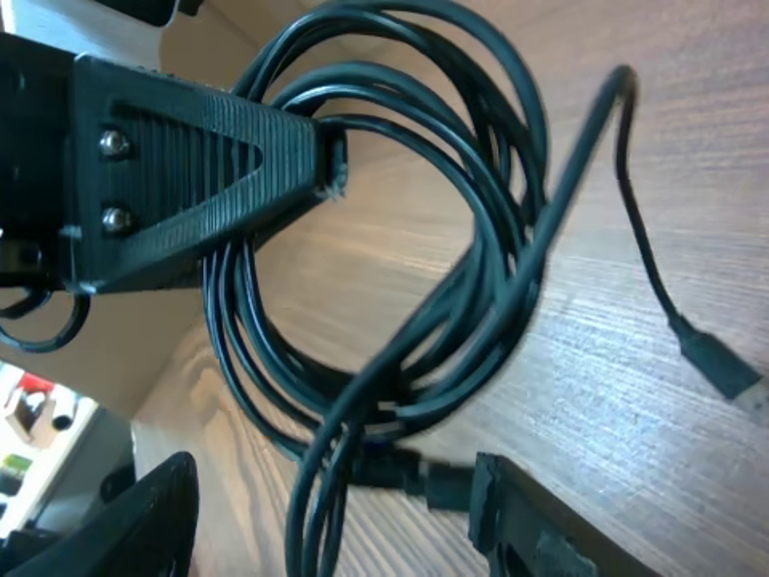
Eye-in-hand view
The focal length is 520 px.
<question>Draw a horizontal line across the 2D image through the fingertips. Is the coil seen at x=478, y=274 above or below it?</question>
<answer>In the 2D image, the coil seen at x=478, y=274 is above the fingertips.</answer>
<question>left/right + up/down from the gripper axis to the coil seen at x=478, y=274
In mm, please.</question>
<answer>Move 29 mm right and 28 mm up.</answer>
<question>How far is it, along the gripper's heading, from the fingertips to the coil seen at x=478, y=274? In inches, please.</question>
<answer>It's 1.2 in.</answer>
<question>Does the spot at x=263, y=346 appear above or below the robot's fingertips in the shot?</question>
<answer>The spot at x=263, y=346 appears above the robot's fingertips in the shot.</answer>
